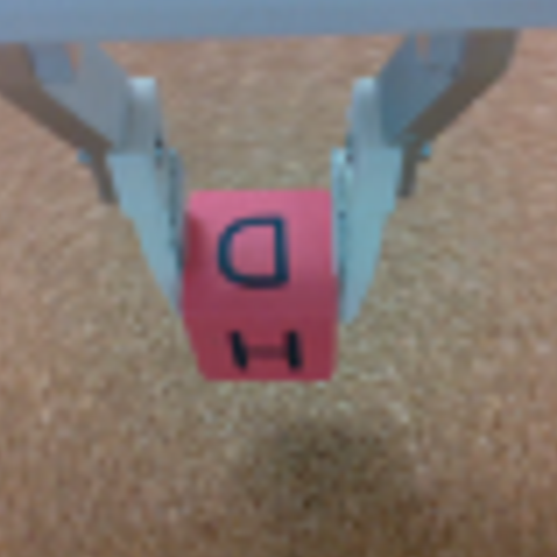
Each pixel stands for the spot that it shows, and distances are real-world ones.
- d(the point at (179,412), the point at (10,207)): 12 cm.
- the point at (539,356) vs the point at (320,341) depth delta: 6 cm.
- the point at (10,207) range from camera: 31 cm.
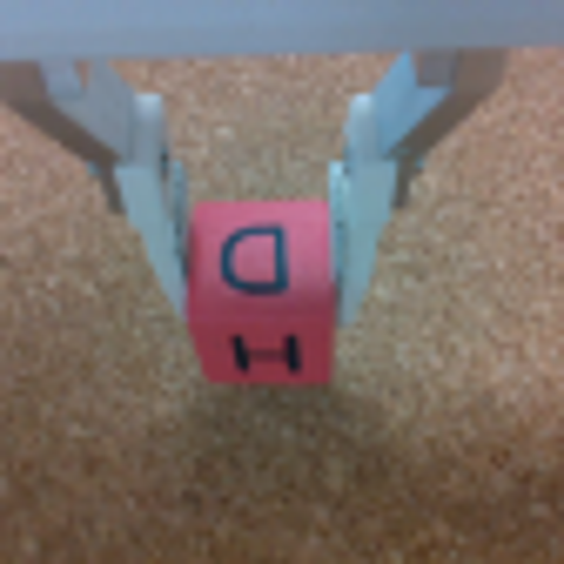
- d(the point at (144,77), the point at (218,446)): 18 cm.
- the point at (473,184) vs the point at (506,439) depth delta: 6 cm.
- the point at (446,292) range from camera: 24 cm.
